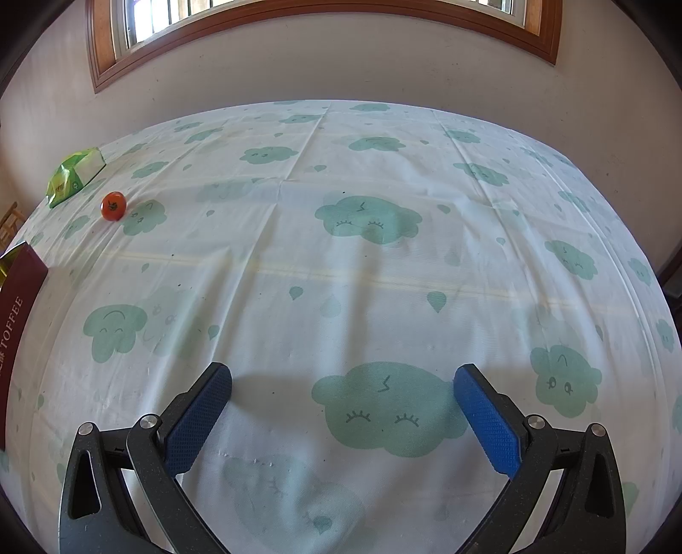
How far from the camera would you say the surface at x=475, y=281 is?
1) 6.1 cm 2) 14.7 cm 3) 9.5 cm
2) 14.7 cm
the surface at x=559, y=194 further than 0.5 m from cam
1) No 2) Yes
1) No
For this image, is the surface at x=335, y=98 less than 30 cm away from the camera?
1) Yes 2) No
2) No
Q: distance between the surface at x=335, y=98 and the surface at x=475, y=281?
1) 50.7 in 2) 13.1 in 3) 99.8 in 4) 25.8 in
4) 25.8 in
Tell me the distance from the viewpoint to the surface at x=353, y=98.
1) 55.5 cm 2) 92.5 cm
1) 55.5 cm
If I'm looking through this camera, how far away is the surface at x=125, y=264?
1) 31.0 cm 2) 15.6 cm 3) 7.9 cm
2) 15.6 cm
